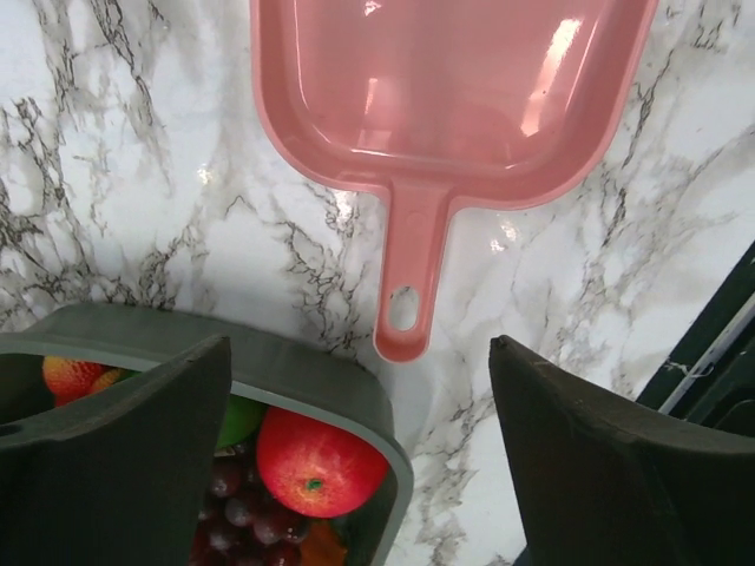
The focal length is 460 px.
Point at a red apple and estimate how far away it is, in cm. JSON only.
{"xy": [313, 461], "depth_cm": 23.5}
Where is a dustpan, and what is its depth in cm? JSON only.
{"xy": [448, 96], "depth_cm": 19.7}
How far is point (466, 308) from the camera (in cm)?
25.7
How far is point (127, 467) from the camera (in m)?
0.088
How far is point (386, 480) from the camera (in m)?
0.279
